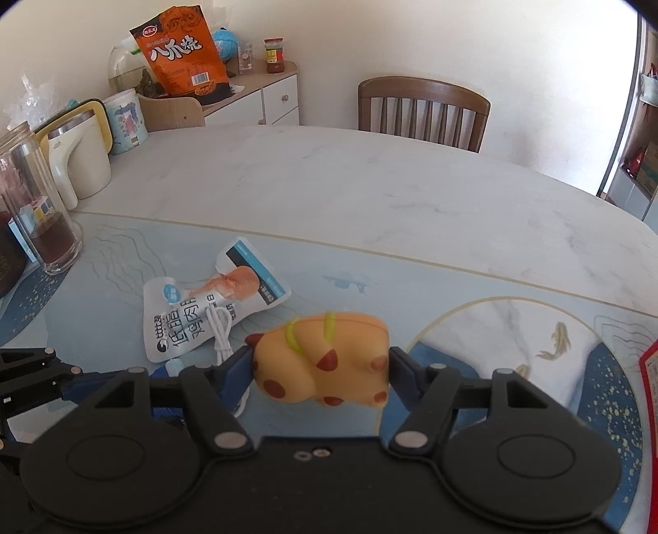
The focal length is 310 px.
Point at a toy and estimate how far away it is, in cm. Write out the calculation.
Pixel: (330, 358)
Edge pixels: (253, 357), (388, 360)
Apparent span = sqrt((388 - 253)^2 + (360 - 357)^2) = 135 px
Real span: about 5.7 cm
Depth = focal length * real span / apparent span = 310 * 5.7 / 135 = 13.1 cm
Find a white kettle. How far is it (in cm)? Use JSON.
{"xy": [78, 160], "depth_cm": 32.7}
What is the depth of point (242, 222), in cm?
30.3
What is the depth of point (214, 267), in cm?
25.9
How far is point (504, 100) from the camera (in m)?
0.79
